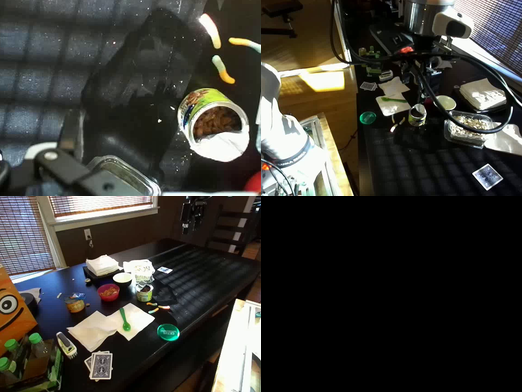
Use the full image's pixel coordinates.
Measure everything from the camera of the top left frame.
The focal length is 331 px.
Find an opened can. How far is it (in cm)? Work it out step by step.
Location: (207, 98)
Edges: (181, 102), (244, 150)
Size in the image = √((244 − 181)² + (150 − 102)²) = 79 px
True size ≈ 10.8 cm
Distance from the camera = focal length × true size ÷ size in the image = 331 × 10.8 ÷ 79 = 45.3 cm
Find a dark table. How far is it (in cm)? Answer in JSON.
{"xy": [23, 30], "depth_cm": 46.5}
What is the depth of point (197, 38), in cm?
47.7
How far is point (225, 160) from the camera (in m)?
0.440
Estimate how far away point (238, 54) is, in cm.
48.5
